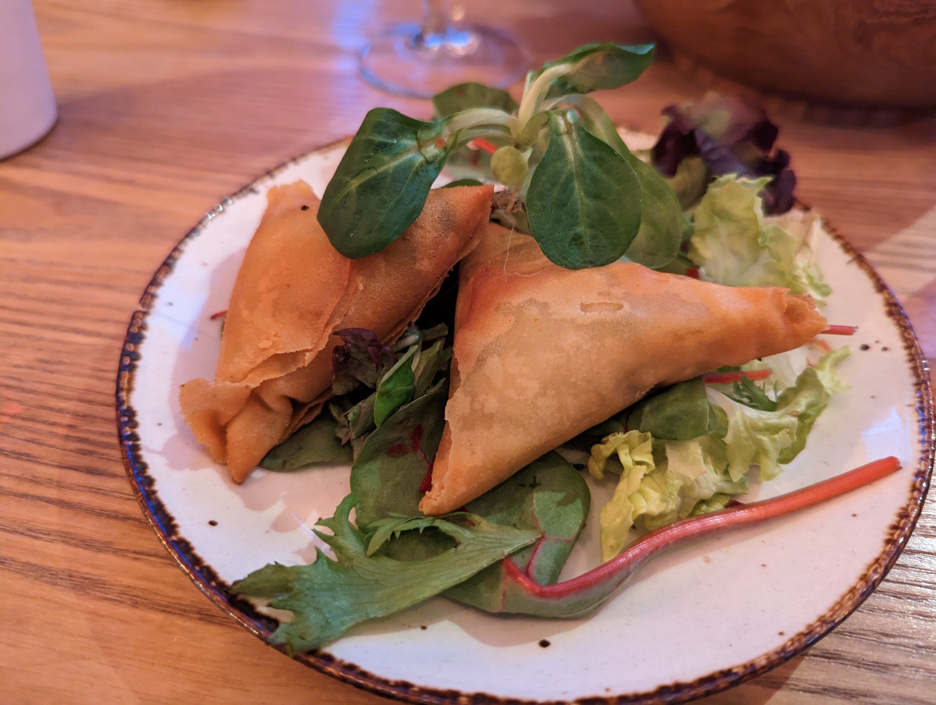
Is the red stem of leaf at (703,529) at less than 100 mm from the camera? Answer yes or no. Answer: no
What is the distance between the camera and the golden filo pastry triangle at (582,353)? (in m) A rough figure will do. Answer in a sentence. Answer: Looking through the camera, the golden filo pastry triangle at (582,353) is about 0.22 m away.
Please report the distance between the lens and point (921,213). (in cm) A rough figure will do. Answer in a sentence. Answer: The z-distance from the camera to point (921,213) is 33 cm.
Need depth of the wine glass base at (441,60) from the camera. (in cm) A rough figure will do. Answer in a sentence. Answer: Along the camera's viewing axis, the wine glass base at (441,60) is 42 cm out.
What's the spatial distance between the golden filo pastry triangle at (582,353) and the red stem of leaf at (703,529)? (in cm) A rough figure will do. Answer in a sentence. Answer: The direct distance between the golden filo pastry triangle at (582,353) and the red stem of leaf at (703,529) works out to 5 cm.
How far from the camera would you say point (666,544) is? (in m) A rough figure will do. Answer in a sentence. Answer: The distance from the camera to point (666,544) is 0.20 m.
